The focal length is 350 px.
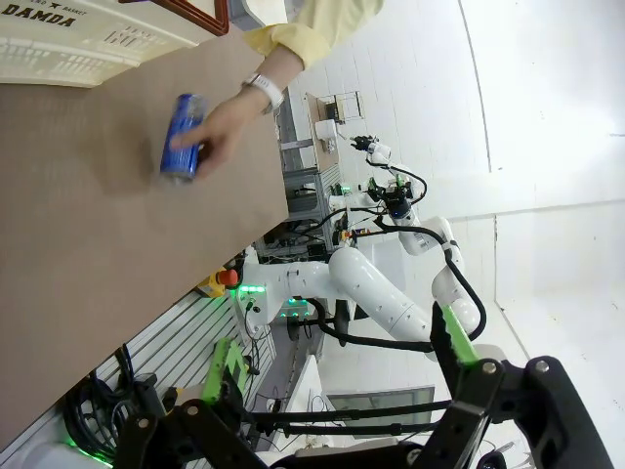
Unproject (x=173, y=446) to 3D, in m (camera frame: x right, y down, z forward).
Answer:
(-0.043, 0.058, 0.087)

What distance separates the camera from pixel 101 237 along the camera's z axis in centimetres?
38.3

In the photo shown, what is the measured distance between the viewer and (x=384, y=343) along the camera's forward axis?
83.8 centimetres

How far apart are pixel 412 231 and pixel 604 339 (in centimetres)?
383.0

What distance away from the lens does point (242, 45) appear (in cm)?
85.2

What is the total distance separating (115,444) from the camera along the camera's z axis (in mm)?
441

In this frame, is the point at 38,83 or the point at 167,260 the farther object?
the point at 167,260

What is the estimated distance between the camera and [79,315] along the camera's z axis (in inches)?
13.20

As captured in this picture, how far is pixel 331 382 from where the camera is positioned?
3781 mm

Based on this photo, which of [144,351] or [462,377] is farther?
[144,351]

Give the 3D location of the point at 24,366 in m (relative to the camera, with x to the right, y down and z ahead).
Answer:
(-0.292, 0.115, 0.247)

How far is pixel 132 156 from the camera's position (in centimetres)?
44.7

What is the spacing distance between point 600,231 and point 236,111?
5184 mm

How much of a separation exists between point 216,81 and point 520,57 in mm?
4321

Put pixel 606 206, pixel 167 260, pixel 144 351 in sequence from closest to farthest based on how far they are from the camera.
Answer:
pixel 167 260
pixel 144 351
pixel 606 206

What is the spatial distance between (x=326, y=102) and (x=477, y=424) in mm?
3143

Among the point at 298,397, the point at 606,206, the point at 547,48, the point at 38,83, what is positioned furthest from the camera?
the point at 606,206

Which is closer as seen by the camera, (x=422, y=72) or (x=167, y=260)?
(x=167, y=260)

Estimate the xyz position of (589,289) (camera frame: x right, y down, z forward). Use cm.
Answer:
(389.3, 56.2, 402.9)

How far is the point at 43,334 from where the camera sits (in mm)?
279

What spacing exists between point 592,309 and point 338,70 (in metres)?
4.550

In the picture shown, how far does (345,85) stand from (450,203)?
195.8 cm

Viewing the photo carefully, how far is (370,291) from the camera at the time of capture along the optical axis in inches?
35.23
